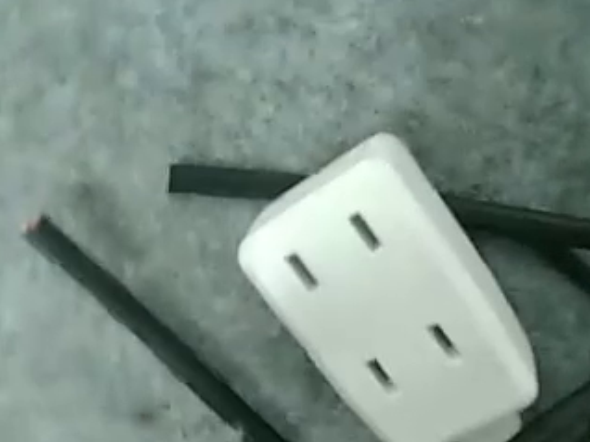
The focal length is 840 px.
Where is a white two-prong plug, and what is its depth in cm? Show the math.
Location: (359, 257)
Endpoints: (322, 368), (479, 258)
Size in the image = sqrt((479 - 322)^2 + (368 - 258)^2) = 192 px
Physical size: about 3.2 cm
Depth = focal length * physical size / size in the image = 840 * 3.2 / 192 = 14.0 cm
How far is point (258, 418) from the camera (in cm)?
16.0
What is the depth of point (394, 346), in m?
0.135
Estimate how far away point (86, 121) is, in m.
0.146
